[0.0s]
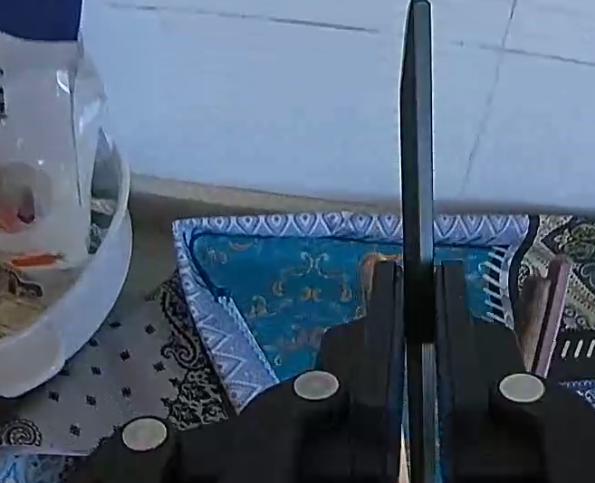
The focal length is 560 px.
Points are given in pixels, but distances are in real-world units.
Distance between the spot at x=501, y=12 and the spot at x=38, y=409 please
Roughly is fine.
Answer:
Approx. 33 centimeters.
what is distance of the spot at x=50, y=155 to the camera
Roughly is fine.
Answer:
Approx. 22 centimeters.
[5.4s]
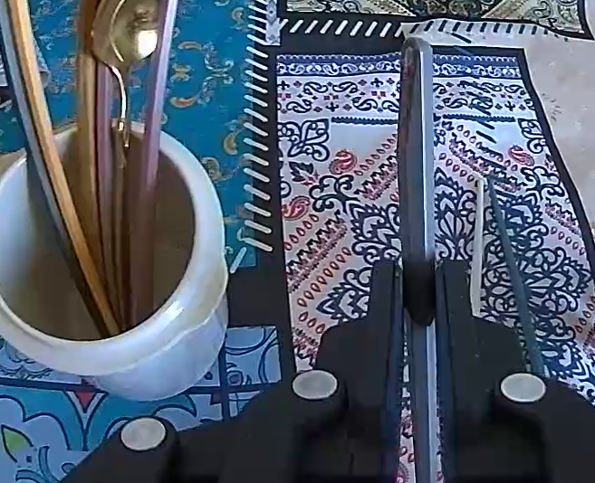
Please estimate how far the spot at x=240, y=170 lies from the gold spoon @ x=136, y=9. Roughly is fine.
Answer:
Approx. 14 centimeters.
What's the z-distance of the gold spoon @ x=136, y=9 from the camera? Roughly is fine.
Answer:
Approx. 17 centimeters.
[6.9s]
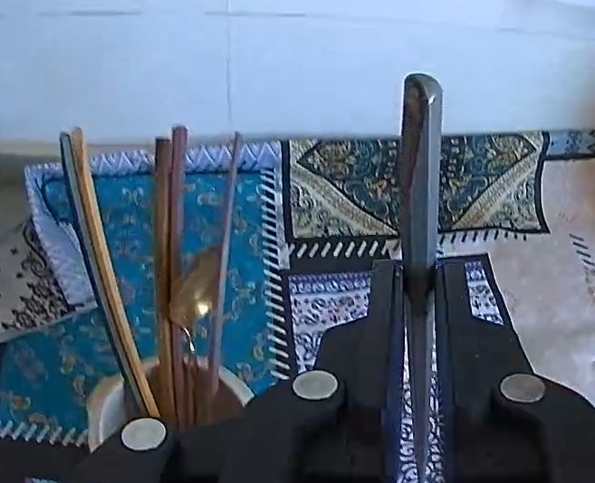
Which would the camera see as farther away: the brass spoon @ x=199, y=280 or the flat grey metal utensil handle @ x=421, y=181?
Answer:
The brass spoon.
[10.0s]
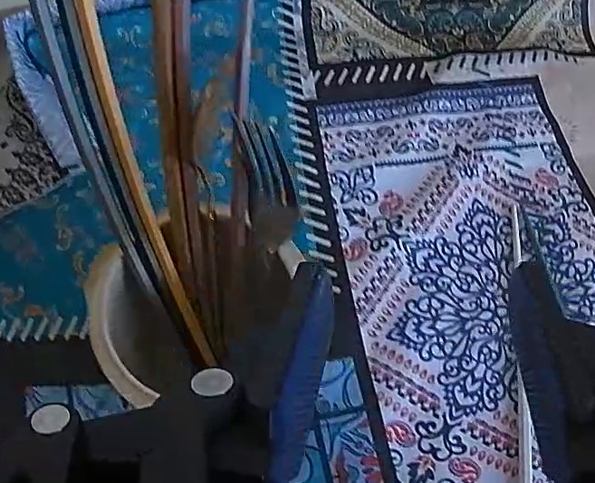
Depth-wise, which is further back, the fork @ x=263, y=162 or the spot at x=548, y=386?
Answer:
The fork @ x=263, y=162.
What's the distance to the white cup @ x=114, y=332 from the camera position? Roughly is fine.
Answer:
Approx. 21 centimeters.
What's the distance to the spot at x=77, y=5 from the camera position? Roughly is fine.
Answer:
Approx. 18 centimeters.
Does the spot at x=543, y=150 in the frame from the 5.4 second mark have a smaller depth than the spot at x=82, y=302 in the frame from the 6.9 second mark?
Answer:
Yes.
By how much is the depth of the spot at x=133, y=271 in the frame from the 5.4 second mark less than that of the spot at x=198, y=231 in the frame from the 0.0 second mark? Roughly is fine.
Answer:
15 centimeters.
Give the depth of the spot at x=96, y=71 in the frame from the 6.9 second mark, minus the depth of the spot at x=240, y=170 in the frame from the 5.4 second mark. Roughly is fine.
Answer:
12 centimeters.
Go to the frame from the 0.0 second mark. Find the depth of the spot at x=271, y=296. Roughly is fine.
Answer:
Approx. 37 centimeters.
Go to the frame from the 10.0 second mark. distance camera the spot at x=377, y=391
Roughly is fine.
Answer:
Approx. 29 centimeters.
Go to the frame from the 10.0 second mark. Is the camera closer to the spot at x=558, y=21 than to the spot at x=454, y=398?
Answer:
No.
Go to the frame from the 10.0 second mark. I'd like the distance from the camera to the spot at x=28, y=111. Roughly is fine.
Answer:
Approx. 37 centimeters.
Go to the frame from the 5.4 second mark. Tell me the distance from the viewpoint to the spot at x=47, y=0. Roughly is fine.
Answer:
Approx. 35 centimeters.
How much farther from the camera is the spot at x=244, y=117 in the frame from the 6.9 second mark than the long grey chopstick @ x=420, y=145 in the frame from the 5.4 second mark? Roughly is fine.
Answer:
34 centimeters.
